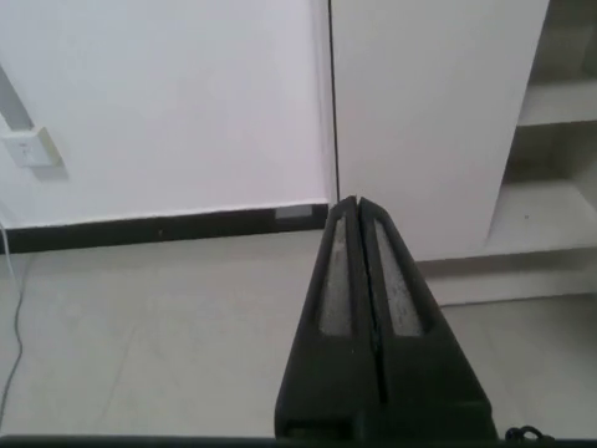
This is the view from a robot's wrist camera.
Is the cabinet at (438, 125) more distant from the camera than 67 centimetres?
Nope
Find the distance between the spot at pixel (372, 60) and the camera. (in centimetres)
42.3
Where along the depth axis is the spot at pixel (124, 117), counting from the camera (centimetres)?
70.5
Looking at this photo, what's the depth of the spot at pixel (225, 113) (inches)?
27.7
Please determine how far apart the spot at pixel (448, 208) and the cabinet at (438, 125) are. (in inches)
5.1
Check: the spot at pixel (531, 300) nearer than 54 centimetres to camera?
Nope
